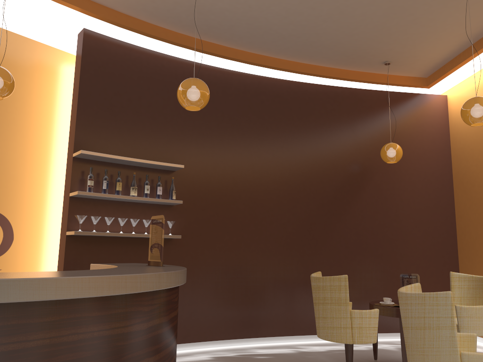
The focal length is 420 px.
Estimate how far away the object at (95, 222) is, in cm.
461.4
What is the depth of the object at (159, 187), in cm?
512.3
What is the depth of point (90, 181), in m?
4.59
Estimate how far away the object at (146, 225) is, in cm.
497.4
